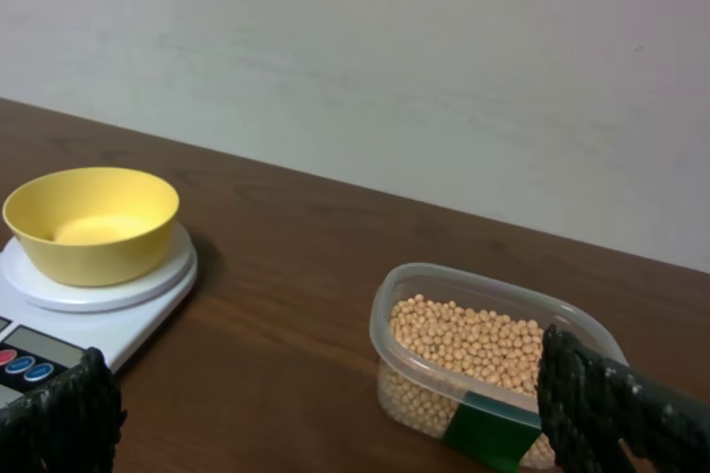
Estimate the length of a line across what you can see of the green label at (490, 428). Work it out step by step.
Real size ≈ 4.6 cm
Edge pixels: (457, 411), (528, 448)
Size in the image = √((528 − 457)² + (448 − 411)²) = 80 px
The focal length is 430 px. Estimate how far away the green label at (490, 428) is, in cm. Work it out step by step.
Depth = focal length × real size ÷ size in the image = 430 × 4.6 ÷ 80 = 24.7 cm
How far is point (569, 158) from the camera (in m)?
0.55
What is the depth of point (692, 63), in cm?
47.6
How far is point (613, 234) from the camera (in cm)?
57.7
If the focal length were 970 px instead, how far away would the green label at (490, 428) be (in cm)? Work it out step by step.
Depth = focal length × real size ÷ size in the image = 970 × 4.6 ÷ 80 = 55.8 cm
